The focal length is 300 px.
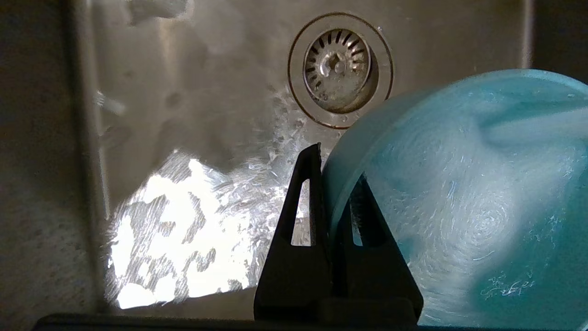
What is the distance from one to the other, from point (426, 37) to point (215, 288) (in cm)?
34.4

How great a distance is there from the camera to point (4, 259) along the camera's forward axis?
15.6cm

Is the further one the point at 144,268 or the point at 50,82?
the point at 144,268

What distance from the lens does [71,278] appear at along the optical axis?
221mm

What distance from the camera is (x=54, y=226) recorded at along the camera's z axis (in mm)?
202

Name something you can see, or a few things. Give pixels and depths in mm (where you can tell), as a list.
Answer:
- bowl [459, 206]
- drain strainer [340, 69]: 302 mm

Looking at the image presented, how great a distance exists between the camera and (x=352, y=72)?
12.04 inches

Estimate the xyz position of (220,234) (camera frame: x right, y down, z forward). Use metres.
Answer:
(-0.074, 0.064, 0.293)

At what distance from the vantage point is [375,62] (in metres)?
0.31

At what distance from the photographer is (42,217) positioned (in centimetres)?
18.9

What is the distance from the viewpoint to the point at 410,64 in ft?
1.05

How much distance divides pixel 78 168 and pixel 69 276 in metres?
0.08

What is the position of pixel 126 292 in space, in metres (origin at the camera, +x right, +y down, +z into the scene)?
(-0.159, 0.114, 0.276)

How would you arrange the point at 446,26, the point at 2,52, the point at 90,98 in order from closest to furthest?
the point at 2,52, the point at 90,98, the point at 446,26

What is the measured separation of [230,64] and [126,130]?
0.362ft

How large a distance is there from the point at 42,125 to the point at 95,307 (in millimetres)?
160

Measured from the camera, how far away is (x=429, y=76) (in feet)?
1.07

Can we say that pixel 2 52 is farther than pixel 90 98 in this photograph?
No
